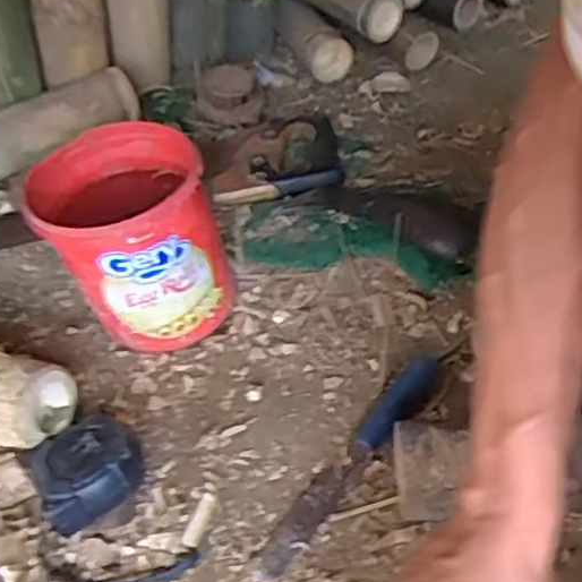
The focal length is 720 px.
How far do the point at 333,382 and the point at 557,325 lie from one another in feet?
1.039

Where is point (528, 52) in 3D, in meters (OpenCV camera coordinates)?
(0.333, -0.333, 0.996)

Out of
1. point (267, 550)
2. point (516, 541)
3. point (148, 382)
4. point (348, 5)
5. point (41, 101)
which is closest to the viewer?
point (516, 541)

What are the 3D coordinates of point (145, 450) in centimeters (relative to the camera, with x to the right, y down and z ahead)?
(-11.9, 13.4, 62.5)

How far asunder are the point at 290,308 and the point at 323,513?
22.3 cm

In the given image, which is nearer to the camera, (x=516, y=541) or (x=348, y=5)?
(x=516, y=541)

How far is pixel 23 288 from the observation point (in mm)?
776

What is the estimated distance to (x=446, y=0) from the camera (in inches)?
40.52

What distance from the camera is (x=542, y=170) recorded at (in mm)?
341

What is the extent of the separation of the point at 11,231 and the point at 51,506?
0.348 meters

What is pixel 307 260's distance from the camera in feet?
2.411

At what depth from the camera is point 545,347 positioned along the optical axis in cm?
34.6

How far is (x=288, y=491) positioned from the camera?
572mm

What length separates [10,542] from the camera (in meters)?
0.575

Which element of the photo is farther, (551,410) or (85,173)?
(85,173)

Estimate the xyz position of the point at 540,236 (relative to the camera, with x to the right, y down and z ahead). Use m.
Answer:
(0.122, -0.027, 0.343)

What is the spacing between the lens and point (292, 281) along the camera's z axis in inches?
28.75

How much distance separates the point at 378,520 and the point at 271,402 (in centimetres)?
14.6

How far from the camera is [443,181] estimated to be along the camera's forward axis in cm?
80.9

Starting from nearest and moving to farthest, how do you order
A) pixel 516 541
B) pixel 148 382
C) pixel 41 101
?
pixel 516 541
pixel 148 382
pixel 41 101

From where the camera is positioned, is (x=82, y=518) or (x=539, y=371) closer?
(x=539, y=371)

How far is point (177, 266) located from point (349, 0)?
0.510 m

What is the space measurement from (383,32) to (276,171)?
10.75 inches
